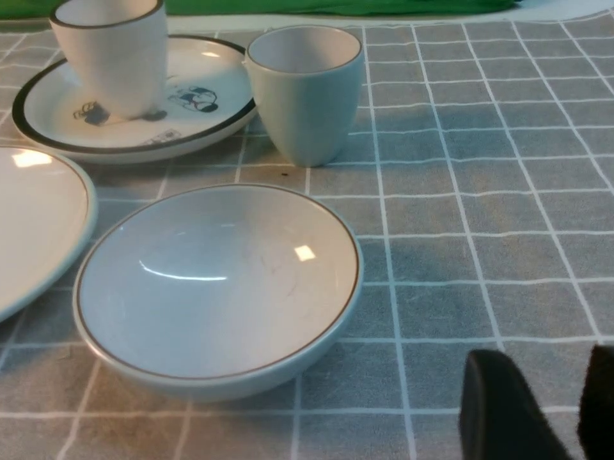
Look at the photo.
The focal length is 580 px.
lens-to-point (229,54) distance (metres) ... 0.494
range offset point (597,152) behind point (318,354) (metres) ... 0.150
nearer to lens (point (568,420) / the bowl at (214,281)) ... point (568,420)
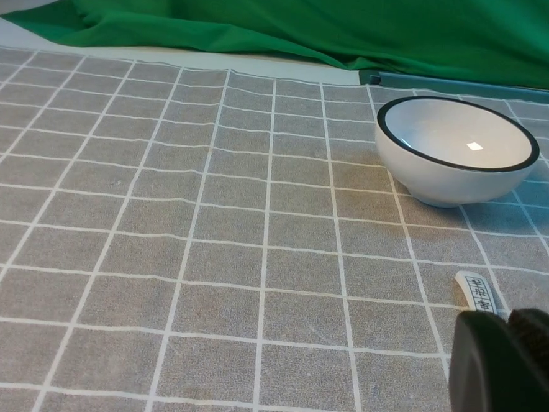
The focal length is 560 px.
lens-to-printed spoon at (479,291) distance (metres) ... 0.336
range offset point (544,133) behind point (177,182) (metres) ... 0.126
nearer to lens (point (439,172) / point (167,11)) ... point (439,172)
